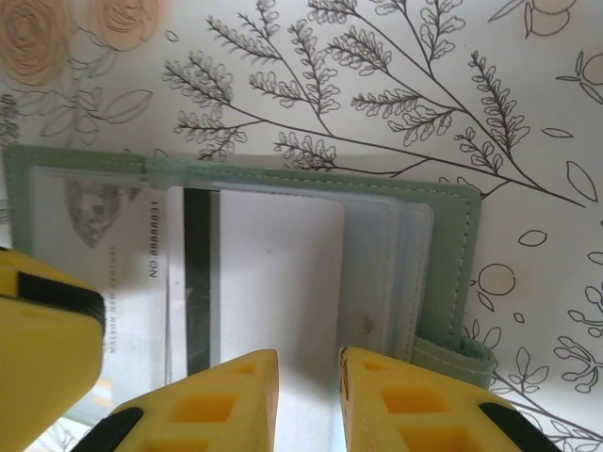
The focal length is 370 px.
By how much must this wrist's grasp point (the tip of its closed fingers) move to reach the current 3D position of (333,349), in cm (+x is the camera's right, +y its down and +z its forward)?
(0.7, -0.2, 0.6)

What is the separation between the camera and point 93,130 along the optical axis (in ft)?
0.414

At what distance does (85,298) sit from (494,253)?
11.1cm

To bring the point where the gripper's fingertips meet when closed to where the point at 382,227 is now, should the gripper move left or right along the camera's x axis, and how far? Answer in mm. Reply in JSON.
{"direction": "right", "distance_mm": 19}

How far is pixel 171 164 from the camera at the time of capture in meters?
0.119

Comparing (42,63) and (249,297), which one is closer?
(249,297)

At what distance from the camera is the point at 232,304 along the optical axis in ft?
0.348

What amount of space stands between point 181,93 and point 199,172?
0.083 feet

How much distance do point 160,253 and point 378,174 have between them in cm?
7.0

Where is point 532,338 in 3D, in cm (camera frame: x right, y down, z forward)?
(6.1, 3.0, 9.7)

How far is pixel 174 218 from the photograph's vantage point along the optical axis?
0.108 meters

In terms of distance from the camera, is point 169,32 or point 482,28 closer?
point 482,28

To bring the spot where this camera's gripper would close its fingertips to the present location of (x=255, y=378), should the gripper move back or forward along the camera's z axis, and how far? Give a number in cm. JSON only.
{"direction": "back", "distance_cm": 1.9}

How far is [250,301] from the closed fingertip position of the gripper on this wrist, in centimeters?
2.4

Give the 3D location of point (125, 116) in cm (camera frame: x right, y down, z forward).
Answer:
(-5.9, -3.6, 12.2)

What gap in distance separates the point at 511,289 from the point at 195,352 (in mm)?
93

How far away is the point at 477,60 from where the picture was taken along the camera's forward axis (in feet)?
0.297

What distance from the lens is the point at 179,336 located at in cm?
11.5

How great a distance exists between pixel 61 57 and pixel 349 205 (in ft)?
0.371

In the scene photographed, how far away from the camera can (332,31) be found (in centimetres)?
9.9

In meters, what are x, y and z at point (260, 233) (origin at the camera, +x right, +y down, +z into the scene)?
(-0.012, 0.002, 0.100)

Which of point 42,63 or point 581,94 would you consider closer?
point 581,94

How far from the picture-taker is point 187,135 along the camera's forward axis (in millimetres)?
116

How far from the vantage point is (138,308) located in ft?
0.391

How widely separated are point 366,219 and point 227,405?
53 mm
